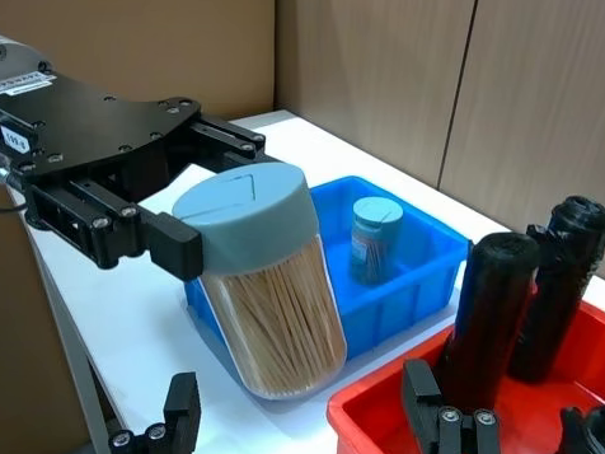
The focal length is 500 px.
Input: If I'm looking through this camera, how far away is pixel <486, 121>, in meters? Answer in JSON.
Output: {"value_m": 0.617}
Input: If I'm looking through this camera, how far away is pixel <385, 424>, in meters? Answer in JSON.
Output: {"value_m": 0.363}
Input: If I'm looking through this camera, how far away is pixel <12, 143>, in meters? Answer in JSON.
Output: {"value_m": 0.215}
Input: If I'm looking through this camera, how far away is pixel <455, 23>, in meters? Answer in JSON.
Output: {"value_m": 0.608}
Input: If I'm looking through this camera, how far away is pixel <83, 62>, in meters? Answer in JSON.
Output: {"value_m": 0.714}
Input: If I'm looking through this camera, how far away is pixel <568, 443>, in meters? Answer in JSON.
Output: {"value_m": 0.210}
